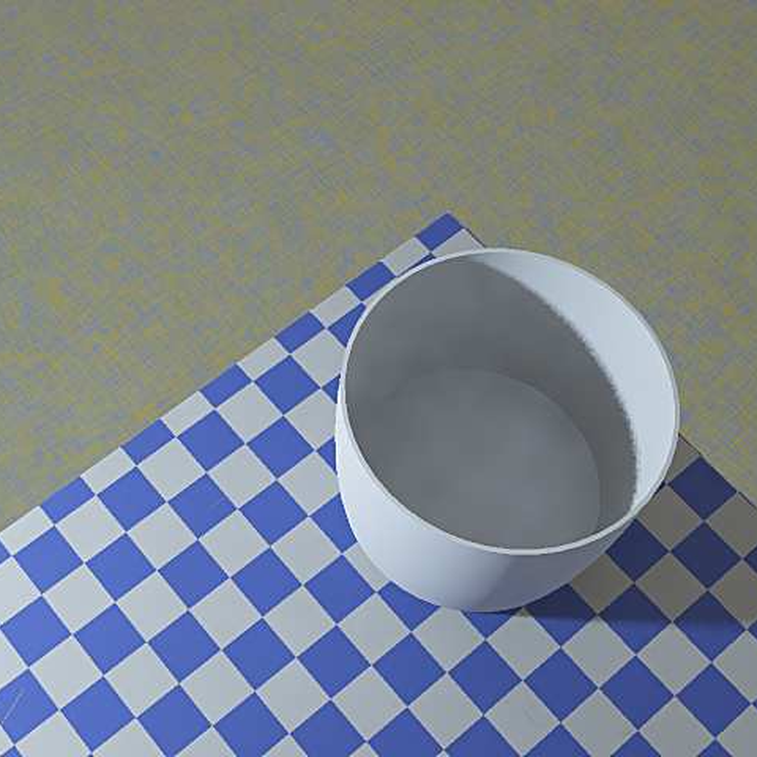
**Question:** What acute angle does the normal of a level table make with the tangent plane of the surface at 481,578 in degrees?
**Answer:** 2

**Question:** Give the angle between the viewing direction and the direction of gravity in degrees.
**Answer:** 27

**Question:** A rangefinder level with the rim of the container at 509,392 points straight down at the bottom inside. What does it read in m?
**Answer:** 0.09

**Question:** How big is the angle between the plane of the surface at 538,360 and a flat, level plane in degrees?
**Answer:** 83

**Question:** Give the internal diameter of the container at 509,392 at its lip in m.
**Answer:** 0.13

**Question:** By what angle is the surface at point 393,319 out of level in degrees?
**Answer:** 89

